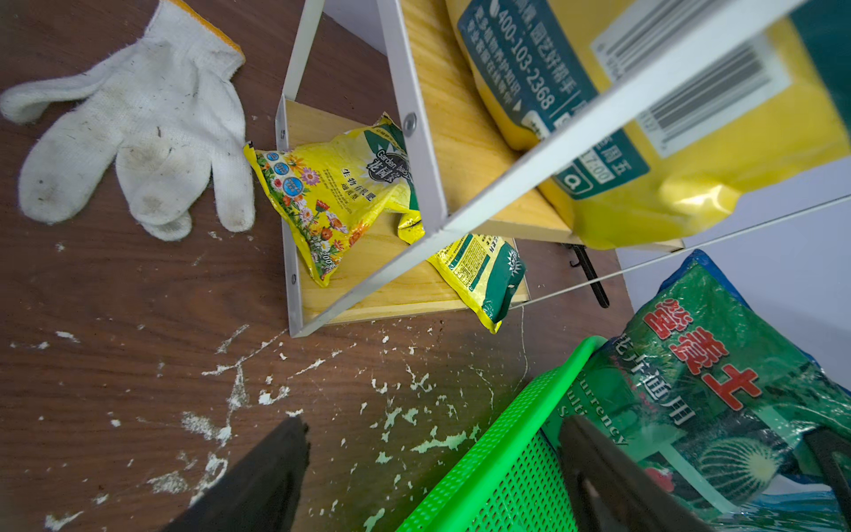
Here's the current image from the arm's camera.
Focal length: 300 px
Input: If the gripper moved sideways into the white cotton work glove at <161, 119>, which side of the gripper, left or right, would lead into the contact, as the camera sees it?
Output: Left
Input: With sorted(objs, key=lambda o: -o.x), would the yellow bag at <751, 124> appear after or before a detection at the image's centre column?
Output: Before
